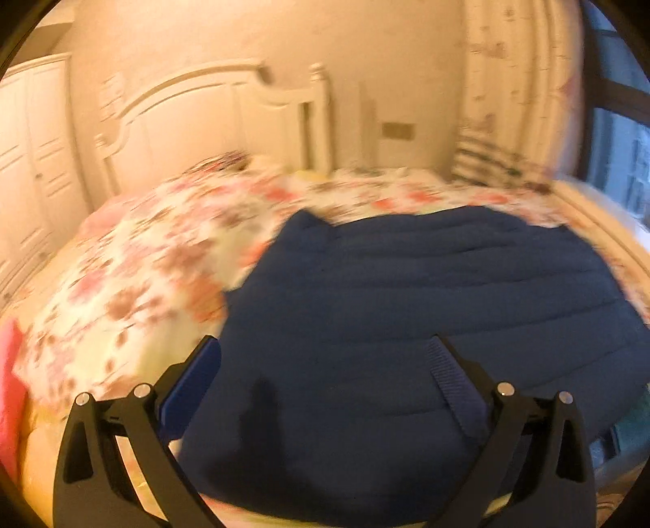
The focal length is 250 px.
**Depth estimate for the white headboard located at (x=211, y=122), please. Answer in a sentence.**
Relative to the camera, the white headboard located at (x=211, y=122) sits at a depth of 41.7 inches.

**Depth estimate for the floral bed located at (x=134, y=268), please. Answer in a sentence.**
Relative to the camera, the floral bed located at (x=134, y=268) sits at a depth of 10.1 inches.

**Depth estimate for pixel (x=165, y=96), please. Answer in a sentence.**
Relative to the camera, pixel (x=165, y=96) sits at a depth of 36.5 inches.

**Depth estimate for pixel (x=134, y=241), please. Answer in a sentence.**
Relative to the camera, pixel (x=134, y=241) sits at a depth of 12.1 inches.

